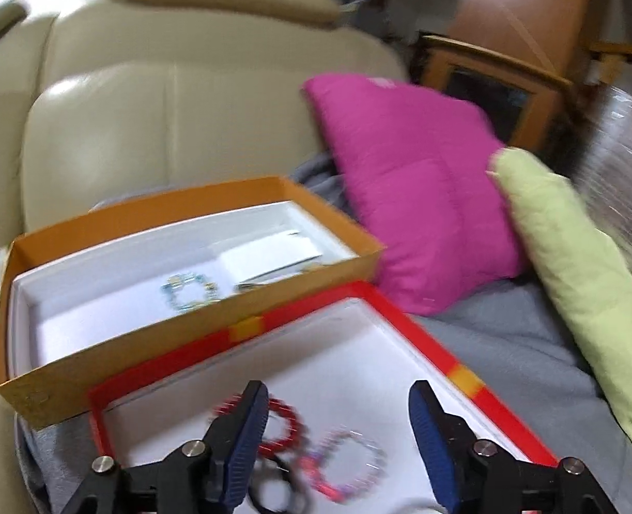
Question: How far does the surface at column 422, row 295 lie from the point of view of this shot?
Answer: That's 331 mm.

Question: Which is farther out, the surface at column 124, row 209 or the surface at column 367, row 42?
Answer: My answer is the surface at column 367, row 42.

Question: The surface at column 301, row 411 is how far from the camera?
Answer: Roughly 211 mm.

Question: Between the surface at column 301, row 411 and the surface at column 316, row 292, how far is it?
Answer: It comes to 107 mm.

Question: What is the depth separation between the surface at column 381, row 448 and the surface at column 316, row 292, the farther of the two?
Answer: Around 90 mm, I think.

Question: The surface at column 581, row 320 — depth?
Answer: That's 292 mm.

Question: What's the length of the vector from the surface at column 367, row 42 to the surface at column 124, row 209?
Answer: Somewhere around 745 mm.

